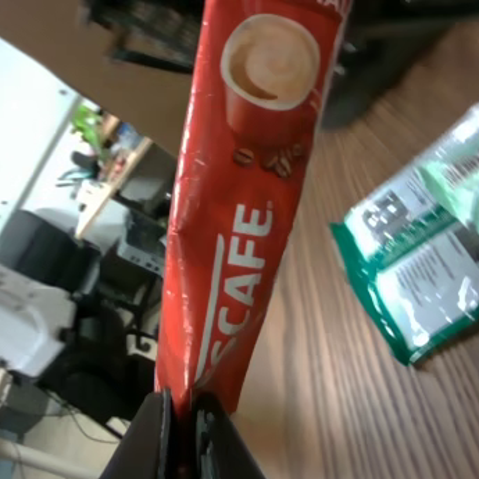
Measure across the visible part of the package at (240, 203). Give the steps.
Actual span ≈ 2.4 cm
Edges: (173, 192), (295, 213)
Span in pixels = √((295 − 173)² + (213 − 192)²) = 124 px
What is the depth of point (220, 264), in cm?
8.8
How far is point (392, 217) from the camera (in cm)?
33.2
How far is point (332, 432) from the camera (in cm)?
30.9
